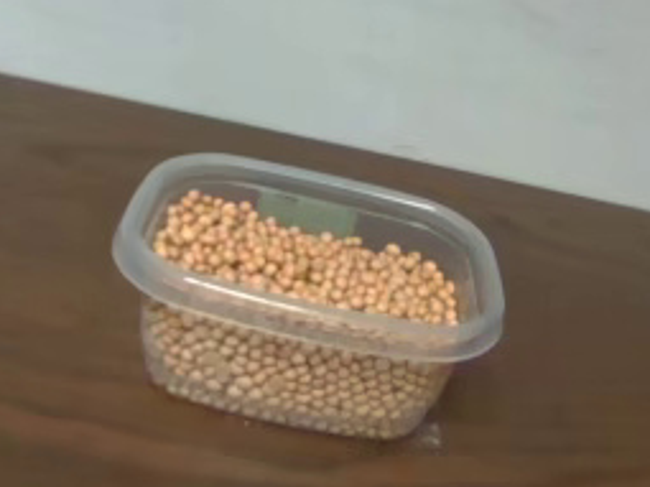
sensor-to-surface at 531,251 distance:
538 millimetres
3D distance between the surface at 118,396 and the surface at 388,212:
149 millimetres
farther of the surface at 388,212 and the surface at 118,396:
the surface at 388,212
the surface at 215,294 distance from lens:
299 millimetres
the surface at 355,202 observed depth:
395 millimetres
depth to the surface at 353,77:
598 millimetres
